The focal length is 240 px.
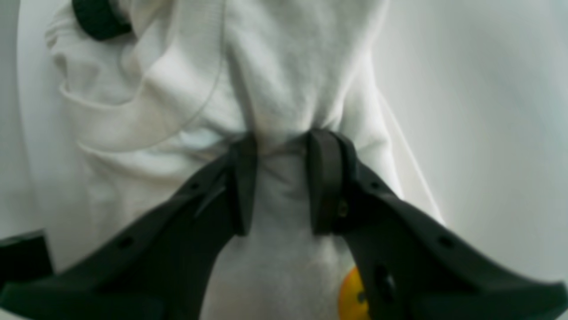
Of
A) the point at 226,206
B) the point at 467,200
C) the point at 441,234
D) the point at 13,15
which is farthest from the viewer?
the point at 13,15

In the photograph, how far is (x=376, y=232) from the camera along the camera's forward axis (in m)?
0.076

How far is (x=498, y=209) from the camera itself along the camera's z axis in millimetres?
112

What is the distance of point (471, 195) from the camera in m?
0.115

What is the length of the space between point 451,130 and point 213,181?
0.363 feet

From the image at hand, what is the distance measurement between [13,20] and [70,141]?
122 mm

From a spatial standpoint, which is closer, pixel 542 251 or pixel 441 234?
pixel 441 234

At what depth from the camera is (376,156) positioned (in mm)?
116

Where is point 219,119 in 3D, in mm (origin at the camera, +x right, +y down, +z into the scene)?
(-33, -20, 115)

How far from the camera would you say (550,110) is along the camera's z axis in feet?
0.338

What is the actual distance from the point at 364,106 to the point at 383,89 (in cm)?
1.4

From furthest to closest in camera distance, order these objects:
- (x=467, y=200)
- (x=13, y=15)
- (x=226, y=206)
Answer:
1. (x=13, y=15)
2. (x=467, y=200)
3. (x=226, y=206)

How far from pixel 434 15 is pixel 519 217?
102 mm

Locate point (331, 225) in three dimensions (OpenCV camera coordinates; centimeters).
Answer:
(1.6, 2.4, 9.3)

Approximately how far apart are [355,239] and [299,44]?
88 millimetres

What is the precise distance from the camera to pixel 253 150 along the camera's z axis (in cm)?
11.3

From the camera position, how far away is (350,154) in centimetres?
8.8

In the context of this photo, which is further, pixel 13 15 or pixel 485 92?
pixel 13 15

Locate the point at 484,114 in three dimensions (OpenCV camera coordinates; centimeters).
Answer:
(9.0, -2.2, 11.0)

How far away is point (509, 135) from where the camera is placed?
108mm

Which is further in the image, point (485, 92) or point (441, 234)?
point (485, 92)

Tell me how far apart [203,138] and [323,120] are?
59 millimetres

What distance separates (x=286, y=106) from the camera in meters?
0.111
